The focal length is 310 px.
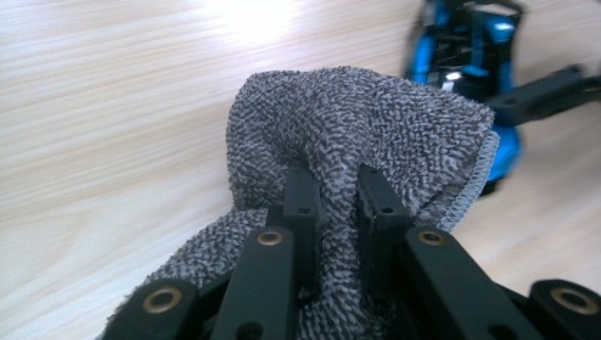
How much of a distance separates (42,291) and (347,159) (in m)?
0.141

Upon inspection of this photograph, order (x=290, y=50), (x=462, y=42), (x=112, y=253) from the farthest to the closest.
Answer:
(x=290, y=50) → (x=462, y=42) → (x=112, y=253)

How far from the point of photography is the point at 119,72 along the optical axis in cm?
18.7

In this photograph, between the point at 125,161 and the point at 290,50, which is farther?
the point at 290,50

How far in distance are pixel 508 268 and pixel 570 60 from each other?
19.1cm

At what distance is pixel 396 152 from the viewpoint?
0.094 m

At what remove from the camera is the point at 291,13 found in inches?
9.03

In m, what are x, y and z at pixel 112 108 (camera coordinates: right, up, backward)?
(-0.106, 0.035, -0.175)

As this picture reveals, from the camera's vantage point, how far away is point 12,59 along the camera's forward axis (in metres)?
0.182

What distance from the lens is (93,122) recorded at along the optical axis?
170 mm

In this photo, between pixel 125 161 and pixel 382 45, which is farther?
pixel 382 45

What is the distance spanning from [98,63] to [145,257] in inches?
4.95

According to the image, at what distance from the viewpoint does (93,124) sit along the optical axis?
0.169 m

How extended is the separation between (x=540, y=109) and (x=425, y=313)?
0.454 ft

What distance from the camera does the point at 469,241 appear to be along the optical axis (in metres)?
0.163

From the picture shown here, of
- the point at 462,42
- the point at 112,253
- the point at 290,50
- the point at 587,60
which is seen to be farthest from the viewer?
the point at 587,60

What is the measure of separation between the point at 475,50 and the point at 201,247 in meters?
0.181

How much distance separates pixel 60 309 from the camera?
12.9 centimetres

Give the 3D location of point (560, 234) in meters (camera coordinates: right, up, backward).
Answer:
(0.143, -0.036, -0.170)

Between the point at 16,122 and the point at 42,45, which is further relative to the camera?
the point at 42,45

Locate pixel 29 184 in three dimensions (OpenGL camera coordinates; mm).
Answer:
(-132, -7, -151)

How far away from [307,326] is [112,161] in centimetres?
13.8

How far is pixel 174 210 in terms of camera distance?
0.153 m
